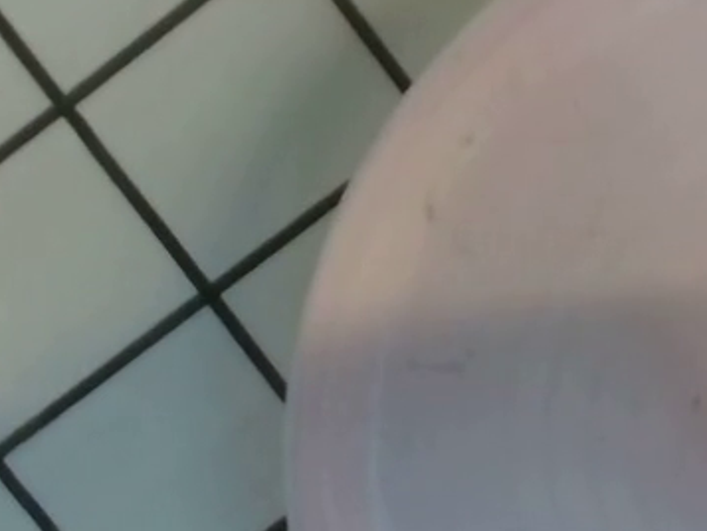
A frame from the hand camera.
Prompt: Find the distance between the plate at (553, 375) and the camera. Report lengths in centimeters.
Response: roughly 21.3 cm

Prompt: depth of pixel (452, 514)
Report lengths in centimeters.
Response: roughly 21.9 cm

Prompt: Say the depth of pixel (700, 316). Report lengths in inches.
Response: roughly 8.2 in

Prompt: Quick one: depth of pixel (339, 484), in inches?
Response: roughly 8.5 in

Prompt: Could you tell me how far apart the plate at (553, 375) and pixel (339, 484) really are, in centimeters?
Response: roughly 4.3 cm

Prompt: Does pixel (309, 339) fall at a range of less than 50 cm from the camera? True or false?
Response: true

